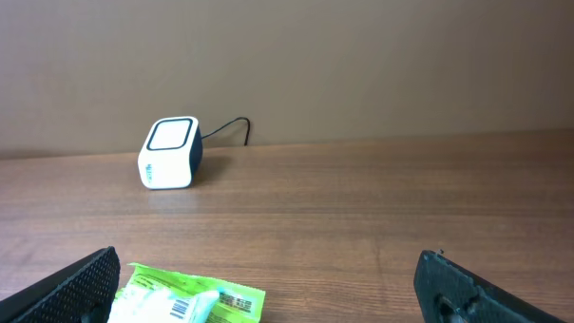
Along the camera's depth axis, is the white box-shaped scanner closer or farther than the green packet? farther
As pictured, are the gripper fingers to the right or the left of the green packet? right
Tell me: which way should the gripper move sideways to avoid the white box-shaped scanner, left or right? right
